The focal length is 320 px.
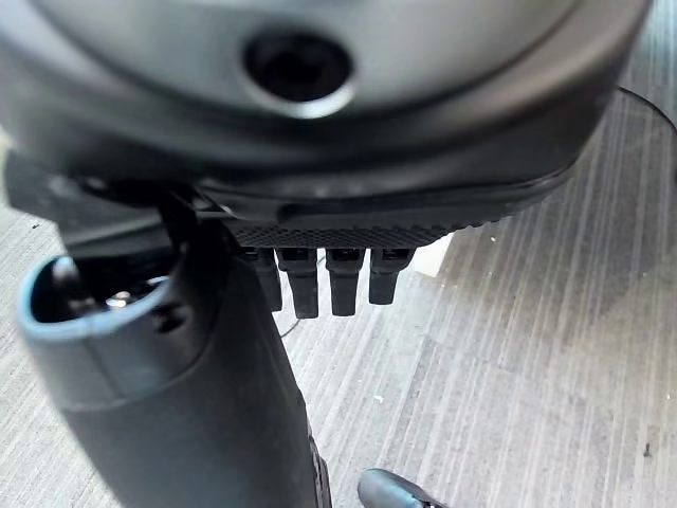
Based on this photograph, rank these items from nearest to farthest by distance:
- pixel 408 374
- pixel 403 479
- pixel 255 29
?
pixel 255 29
pixel 403 479
pixel 408 374

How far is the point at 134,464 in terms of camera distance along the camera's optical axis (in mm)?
62

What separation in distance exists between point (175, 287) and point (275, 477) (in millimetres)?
54

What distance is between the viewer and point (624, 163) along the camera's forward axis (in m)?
0.817

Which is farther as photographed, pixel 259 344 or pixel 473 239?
pixel 473 239

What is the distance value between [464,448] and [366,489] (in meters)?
0.205

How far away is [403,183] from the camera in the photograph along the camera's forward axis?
64mm

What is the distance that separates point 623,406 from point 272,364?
81.8 cm

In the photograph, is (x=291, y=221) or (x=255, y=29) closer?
(x=255, y=29)

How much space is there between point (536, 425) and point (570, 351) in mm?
169

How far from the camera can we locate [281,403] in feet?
0.250

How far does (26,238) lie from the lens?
76.9cm

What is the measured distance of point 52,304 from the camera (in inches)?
2.24

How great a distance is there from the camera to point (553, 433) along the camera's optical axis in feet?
2.002

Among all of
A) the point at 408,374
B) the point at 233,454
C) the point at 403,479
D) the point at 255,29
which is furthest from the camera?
the point at 408,374

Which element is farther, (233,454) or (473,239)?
(473,239)

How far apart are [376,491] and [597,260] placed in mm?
687

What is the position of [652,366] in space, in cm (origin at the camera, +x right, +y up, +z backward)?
(62.6, -20.1, -62.9)

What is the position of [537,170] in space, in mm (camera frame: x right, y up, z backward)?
(40, 19, -64)

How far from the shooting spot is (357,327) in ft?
2.457

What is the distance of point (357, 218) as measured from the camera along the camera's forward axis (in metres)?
0.074

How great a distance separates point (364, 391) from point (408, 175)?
0.693 metres

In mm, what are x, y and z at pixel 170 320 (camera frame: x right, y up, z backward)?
(-29, -9, -55)
